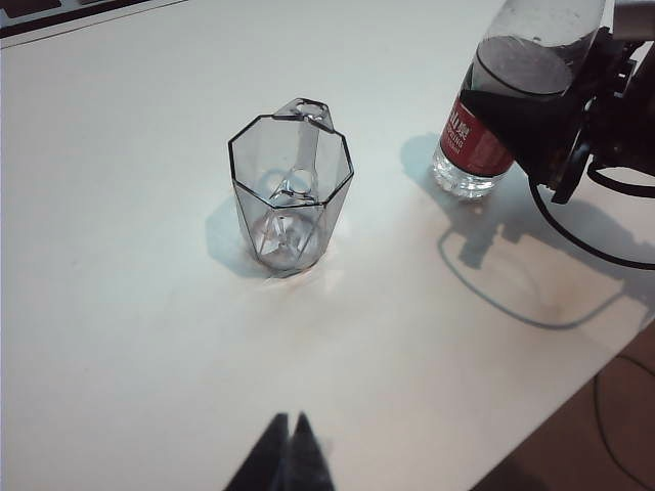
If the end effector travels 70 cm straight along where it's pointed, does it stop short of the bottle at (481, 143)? no
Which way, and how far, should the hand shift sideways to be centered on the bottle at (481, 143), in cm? right 12.1 cm
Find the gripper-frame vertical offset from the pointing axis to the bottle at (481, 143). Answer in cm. down 2.8 cm
